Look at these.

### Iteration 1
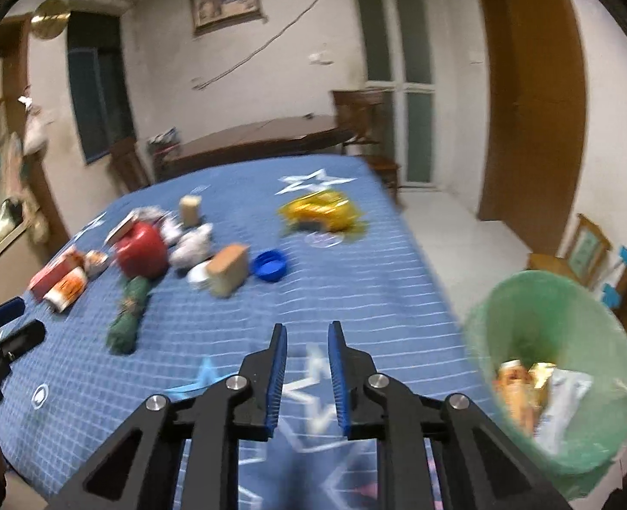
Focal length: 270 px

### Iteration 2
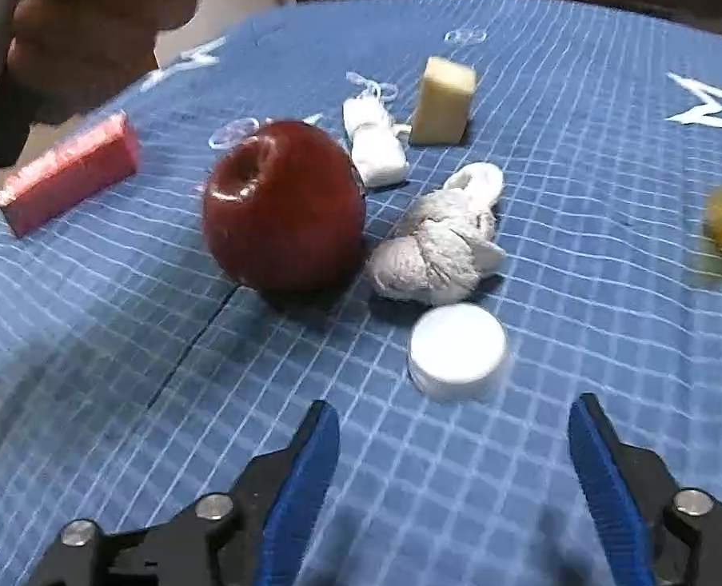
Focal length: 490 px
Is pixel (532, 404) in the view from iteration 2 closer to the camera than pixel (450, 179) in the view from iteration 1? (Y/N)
Y
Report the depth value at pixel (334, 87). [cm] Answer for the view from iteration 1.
177.4 centimetres
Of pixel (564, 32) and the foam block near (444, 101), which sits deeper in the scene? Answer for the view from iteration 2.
pixel (564, 32)
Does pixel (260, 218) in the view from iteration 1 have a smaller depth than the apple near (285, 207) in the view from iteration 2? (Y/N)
N
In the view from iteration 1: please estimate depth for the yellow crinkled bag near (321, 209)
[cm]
32.3 centimetres
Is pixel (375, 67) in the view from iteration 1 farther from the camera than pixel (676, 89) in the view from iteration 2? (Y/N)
Y
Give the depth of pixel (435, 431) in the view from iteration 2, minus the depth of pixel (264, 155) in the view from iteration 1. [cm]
-84.1 centimetres
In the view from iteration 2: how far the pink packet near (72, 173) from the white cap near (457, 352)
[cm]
31.8 centimetres
